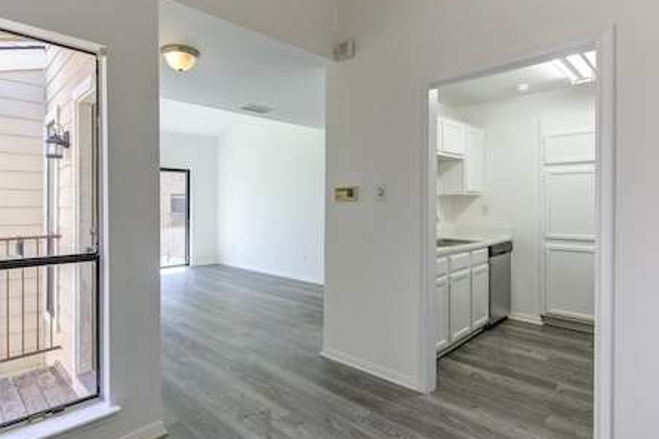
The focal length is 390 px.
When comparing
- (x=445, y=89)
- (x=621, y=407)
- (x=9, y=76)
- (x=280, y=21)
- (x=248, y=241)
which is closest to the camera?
(x=9, y=76)

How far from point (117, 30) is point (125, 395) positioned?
6.41 feet

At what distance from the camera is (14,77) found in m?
1.79

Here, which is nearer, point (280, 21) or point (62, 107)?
point (62, 107)

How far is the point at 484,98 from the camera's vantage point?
4683mm

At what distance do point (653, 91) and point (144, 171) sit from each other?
2.54 m

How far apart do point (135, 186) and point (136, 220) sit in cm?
19

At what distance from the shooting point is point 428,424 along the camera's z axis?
95.8 inches

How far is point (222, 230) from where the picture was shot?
324 inches

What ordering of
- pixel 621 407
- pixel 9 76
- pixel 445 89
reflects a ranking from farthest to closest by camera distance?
pixel 445 89
pixel 621 407
pixel 9 76

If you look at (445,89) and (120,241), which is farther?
(445,89)

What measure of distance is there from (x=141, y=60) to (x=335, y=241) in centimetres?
202

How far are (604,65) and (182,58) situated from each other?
8.65ft

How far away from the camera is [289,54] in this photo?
298 cm

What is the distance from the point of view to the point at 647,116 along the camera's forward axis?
2.00 meters

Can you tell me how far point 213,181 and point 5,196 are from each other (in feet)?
21.6

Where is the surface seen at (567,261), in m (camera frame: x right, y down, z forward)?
(2.43, 0.42, 4.41)

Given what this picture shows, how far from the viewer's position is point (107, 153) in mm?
1856

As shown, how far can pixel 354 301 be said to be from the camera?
3205 millimetres

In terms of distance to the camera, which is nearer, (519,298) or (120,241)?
(120,241)

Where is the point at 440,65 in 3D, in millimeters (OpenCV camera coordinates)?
(716, -1027, 2641)

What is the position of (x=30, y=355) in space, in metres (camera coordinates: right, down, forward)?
(-1.65, 0.75, 1.95)

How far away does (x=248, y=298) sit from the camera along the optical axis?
5.24m
